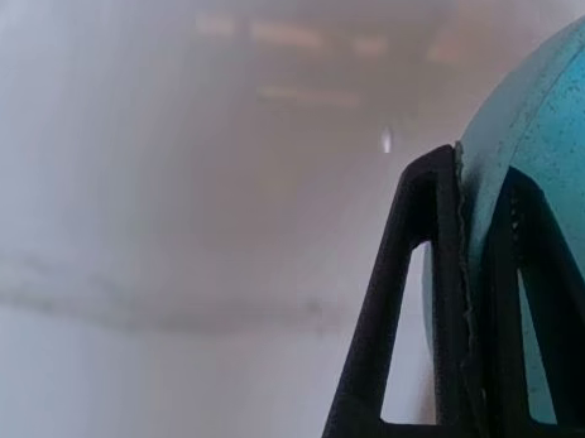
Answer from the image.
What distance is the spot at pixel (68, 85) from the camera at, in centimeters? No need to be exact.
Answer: ~37 cm
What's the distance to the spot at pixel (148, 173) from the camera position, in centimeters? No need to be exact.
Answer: ~39 cm
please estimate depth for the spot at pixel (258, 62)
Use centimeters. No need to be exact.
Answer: ~38 cm
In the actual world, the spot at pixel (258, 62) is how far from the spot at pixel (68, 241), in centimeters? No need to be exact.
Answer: ~12 cm
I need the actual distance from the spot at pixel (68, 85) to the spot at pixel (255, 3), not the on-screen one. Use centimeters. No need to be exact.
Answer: ~9 cm
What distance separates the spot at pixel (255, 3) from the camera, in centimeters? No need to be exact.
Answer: ~37 cm
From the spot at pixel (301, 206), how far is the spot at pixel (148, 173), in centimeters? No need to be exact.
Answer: ~8 cm
